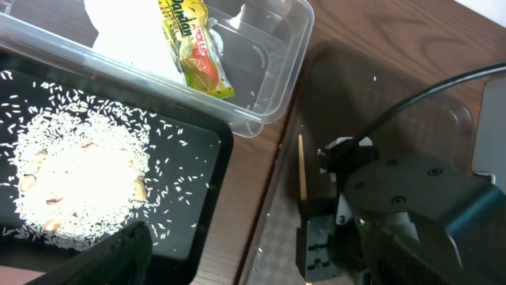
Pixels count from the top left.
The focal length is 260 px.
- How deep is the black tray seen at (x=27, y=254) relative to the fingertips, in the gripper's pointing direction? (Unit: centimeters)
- 11 cm more.
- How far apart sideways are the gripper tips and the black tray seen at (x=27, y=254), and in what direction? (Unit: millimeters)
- About 233 mm to the left.
